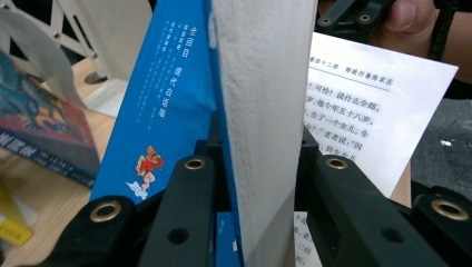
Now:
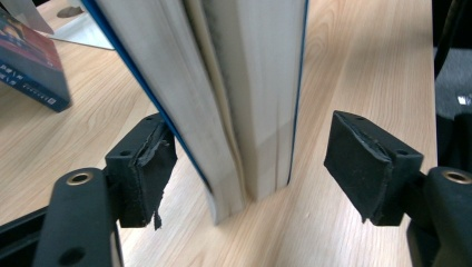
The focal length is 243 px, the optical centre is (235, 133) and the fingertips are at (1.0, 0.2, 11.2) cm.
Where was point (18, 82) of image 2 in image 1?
[68, 173]
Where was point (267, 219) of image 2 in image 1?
out of view
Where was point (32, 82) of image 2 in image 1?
[78, 171]
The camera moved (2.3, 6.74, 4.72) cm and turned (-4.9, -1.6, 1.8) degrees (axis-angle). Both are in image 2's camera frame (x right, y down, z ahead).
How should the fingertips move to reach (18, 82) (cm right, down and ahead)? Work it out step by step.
In image 1: (68, 173)
Lens distortion: small
Without the rotation = (68, 173) rotated by (4.9, 1.6, -1.8) degrees = (81, 156)
Parallax in y = 156 - 82 = 74 px
Pixels from centre = 156 - 133 = 23 px
Depth = (focal length * move down - pixels from centre * move ahead) / parallax = (243 * 6.74 - 23 * 4.72) / 74 = (1637.82 - 108.56) / 74 = 1529.26 / 74 = 20.7 cm
Right of the camera ≈ -18.8 cm
Down from the camera ≈ -4.4 cm
Offset = (right, down, depth) - fingertips = (-18.8, -4.4, 20.7) - (1.0, 0.2, 11.2) = (-19.8, -4.6, 9.5) cm
Between the fingers? no
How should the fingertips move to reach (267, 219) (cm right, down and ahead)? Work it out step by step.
In image 1: out of view, so can't triangulate
Estimated depth ≈ 15.6 cm
Right of the camera = (x - centre x) * depth / focal length = (267 - 235) * 15.6 / 243 = 2.1 cm
Down from the camera = (y - centre y) * depth / focal length = (219 - 133) * 15.6 / 243 = 5.5 cm
Offset = (right, down, depth) - fingertips = (2.1, 5.5, 15.6) - (1.0, 0.2, 11.2) = (1.1, 5.3, 4.4) cm
Between the fingers? no
